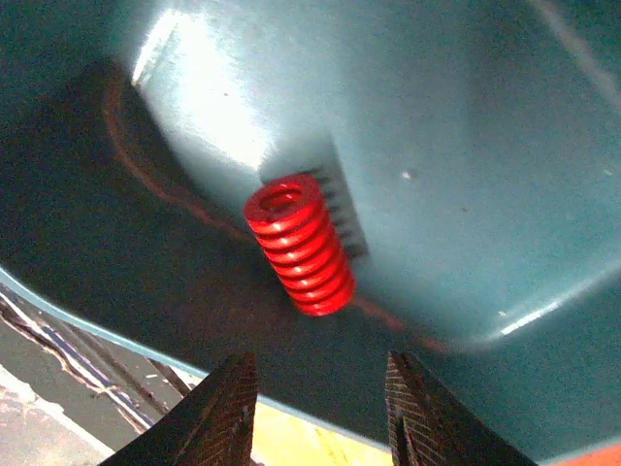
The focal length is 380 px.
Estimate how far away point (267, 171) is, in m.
0.15
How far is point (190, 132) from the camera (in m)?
0.14
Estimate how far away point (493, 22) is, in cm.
11.6
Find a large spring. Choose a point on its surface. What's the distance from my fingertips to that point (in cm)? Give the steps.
Where the fingertips would meet: at (319, 370), depth ~ 9.5 cm
Large spring: at (287, 216), depth ~ 13.0 cm
Forward = object depth - fingertip depth = 13.0 - 9.5 = 3.5 cm
Right of the fingertips ~ -1.1 cm
Down from the fingertips ~ -4.1 cm
Distance = sqrt(forward**2 + right**2 + down**2) = sqrt(3.5**2 + (-1.1)**2 + (-4.1)**2) = 5.5 cm
